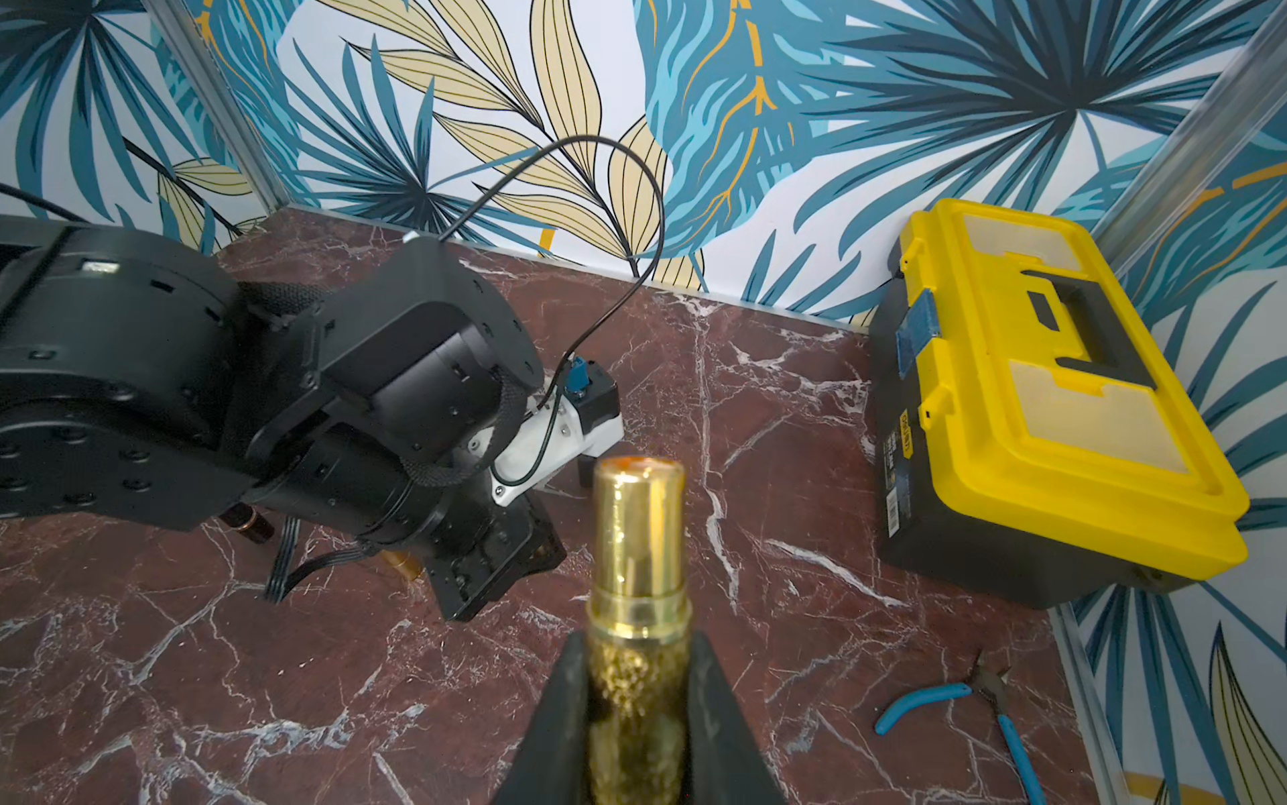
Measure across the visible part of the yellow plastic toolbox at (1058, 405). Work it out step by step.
Real size ≈ 35.0 cm
Edges: (1051, 217), (1067, 600)
Apparent size = sqrt((1067 - 1051)^2 + (600 - 217)^2) = 383 px
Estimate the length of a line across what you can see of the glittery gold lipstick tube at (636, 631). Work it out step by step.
Real size ≈ 1.8 cm
Edges: (588, 631), (689, 631)
Apparent size = 689 - 588 = 101 px
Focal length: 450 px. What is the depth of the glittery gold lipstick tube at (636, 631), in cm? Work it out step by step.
Depth = focal length * real size / apparent size = 450 * 1.8 / 101 = 8.0 cm
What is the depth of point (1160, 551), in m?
0.286
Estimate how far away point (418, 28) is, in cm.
56.0
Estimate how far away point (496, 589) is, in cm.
24.5
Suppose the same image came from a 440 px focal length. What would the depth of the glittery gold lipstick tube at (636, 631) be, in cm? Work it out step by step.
Depth = focal length * real size / apparent size = 440 * 1.8 / 101 = 7.8 cm
